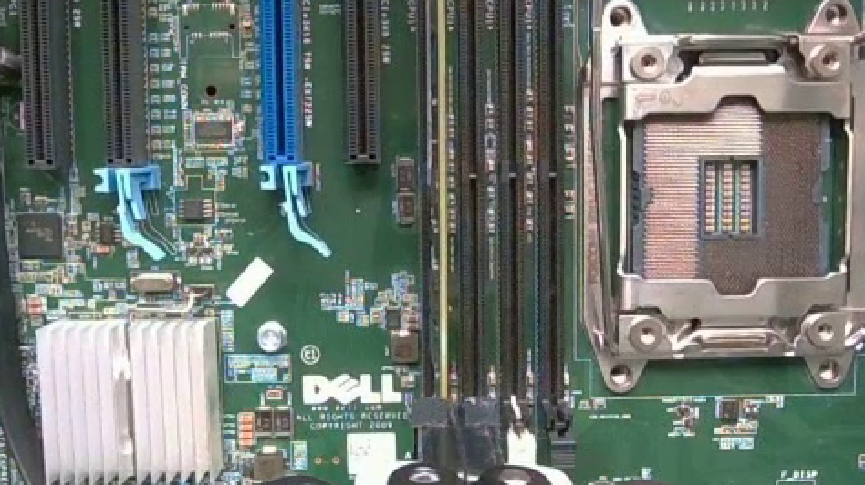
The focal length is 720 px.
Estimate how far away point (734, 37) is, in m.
0.182
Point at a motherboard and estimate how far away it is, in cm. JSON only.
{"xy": [446, 75], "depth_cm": 18.6}
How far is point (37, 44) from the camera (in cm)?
18.3
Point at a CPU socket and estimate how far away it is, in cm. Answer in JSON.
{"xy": [730, 143], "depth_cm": 18.5}
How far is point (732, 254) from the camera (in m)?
0.187
